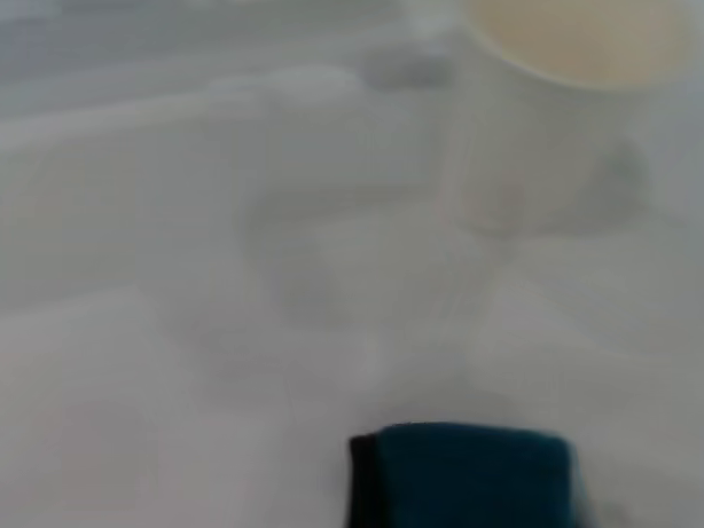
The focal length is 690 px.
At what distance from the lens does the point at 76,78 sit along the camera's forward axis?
0.956ft

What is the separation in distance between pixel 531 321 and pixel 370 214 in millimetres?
73

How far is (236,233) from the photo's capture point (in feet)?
0.848

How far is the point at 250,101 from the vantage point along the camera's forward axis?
29.7cm

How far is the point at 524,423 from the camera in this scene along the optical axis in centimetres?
22.9

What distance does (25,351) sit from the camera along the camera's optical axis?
223 mm

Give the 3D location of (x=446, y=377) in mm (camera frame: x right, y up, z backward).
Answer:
(32, -39, -235)

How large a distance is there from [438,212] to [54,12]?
19.3cm

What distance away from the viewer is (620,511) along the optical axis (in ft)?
0.710

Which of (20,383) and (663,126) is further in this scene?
(663,126)

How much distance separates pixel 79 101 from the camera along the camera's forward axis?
11.21 inches

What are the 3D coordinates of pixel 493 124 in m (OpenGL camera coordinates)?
(0.045, 0.045, -0.222)

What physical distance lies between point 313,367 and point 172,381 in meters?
0.045

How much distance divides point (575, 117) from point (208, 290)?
0.437ft

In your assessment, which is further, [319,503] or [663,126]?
[663,126]

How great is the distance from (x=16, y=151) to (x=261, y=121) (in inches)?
3.69

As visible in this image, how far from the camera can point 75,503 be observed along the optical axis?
199 mm

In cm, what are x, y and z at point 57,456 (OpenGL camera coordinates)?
(-8.6, -5.6, -20.6)

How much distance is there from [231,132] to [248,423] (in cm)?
12.5

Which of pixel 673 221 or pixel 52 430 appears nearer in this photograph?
pixel 52 430

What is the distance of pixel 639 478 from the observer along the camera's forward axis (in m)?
0.223
